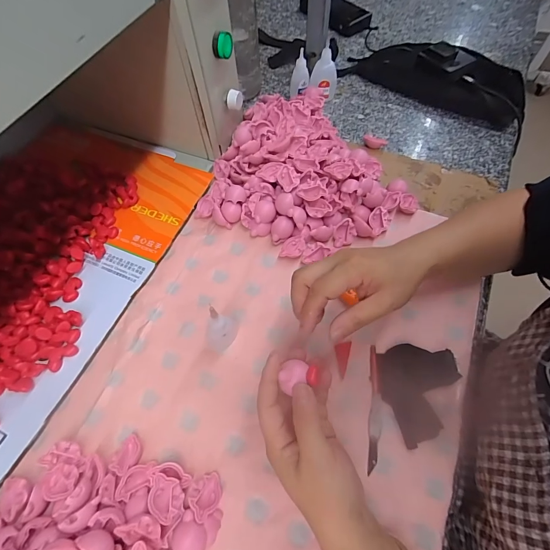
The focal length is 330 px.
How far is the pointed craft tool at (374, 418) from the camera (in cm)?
32.9
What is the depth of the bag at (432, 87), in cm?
59.4
